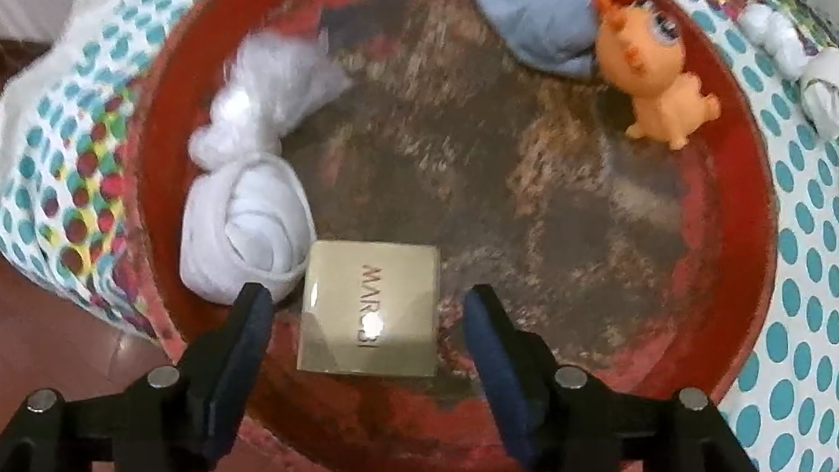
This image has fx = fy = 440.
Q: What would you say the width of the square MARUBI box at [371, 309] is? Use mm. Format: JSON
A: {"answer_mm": 44}
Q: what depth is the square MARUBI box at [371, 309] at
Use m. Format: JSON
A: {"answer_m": 0.133}
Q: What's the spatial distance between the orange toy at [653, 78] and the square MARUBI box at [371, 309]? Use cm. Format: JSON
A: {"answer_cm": 15.9}
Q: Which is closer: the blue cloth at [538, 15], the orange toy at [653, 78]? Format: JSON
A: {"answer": "orange toy"}
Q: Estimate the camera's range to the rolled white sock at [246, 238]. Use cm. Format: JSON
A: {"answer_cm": 14.1}
